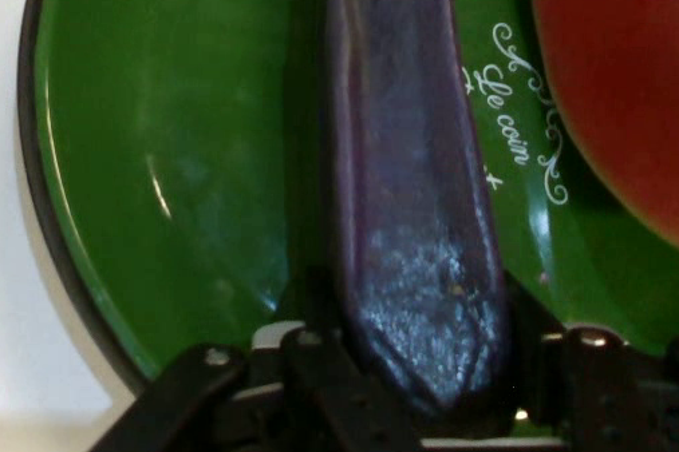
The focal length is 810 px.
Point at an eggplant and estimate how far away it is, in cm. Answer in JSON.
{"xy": [409, 161], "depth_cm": 16.8}
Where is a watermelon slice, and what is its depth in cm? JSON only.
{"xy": [623, 38], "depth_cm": 18.9}
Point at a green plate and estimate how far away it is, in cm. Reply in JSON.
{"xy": [184, 146], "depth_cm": 21.5}
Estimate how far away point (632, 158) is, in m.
0.193
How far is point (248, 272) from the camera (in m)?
0.208
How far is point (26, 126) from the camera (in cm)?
19.5
